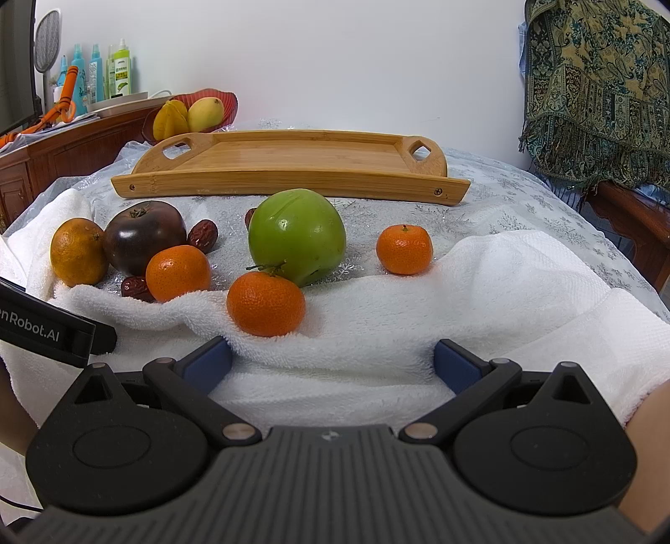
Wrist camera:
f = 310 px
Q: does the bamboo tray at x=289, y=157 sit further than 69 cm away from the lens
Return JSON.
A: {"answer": false}
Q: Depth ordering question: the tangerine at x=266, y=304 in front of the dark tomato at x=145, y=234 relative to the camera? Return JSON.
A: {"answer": true}
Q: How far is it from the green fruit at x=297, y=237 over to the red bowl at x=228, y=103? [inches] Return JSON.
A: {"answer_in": 22.2}
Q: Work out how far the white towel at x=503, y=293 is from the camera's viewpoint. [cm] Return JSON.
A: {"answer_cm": 17.4}
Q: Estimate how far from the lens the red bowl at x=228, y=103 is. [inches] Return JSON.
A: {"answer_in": 22.4}
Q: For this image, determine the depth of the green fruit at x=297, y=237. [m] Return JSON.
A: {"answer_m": 0.157}
